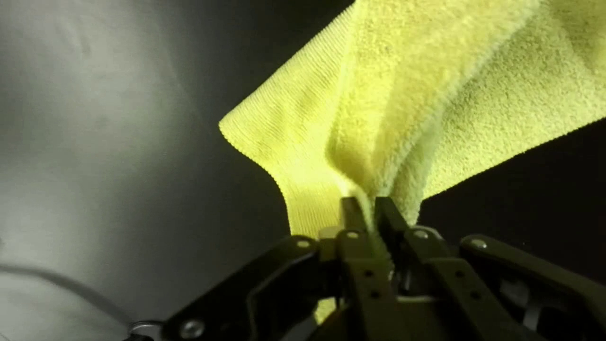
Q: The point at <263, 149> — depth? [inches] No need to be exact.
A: ~8 inches
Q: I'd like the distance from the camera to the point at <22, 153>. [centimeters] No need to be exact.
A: ~24 centimeters
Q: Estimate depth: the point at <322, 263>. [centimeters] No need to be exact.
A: ~12 centimeters
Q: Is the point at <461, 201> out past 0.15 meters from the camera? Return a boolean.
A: true
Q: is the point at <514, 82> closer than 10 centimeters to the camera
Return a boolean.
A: false
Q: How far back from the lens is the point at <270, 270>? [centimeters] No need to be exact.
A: ~10 centimeters
